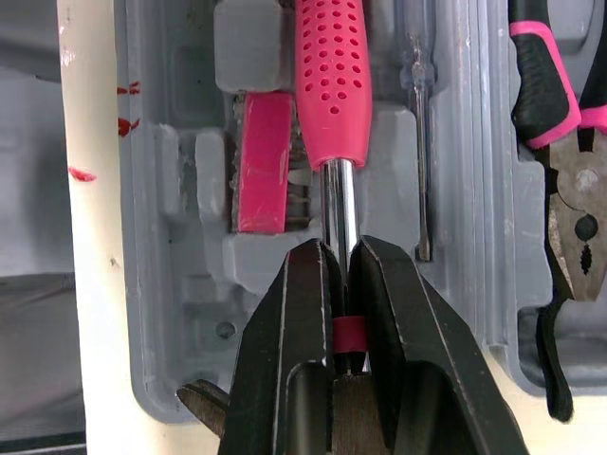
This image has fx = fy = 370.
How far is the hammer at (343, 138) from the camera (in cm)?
10.2
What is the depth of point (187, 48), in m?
0.127
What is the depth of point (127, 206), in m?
0.119
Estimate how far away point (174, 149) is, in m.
0.123
